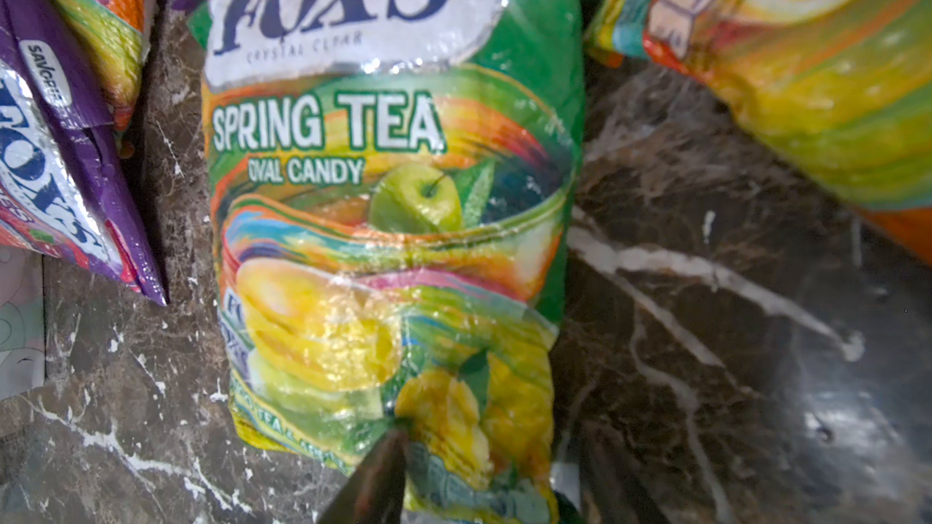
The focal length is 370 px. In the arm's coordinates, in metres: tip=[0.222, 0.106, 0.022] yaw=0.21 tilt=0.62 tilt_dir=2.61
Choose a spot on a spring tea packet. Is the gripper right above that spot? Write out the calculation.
Spring tea packet: at (391, 83)
Where the gripper would land: (487, 446)
Offset right in the picture ≈ -0.010 m
Offset up in the picture ≈ 0.082 m
Picture right, in the arm's axes = (cos(yaw), sin(yaw)) = (cos(0.21), sin(0.21)) = (0.978, 0.208)
Picture up, in the arm's axes = (-sin(yaw), cos(yaw)) = (-0.208, 0.978)
Move = offset right × picture right + offset up × picture up = -0.010 × (0.978, 0.208) + 0.082 × (-0.208, 0.978) = (-0.027, 0.078) m
Goal = tip + move = (0.222, 0.106) + (-0.027, 0.078) = (0.195, 0.184) m
Distance to move = √((-0.027)² + 0.078²) = 0.083 m
Lined up (within 0.02 m)? 0.083 ≥ 0.02, so no
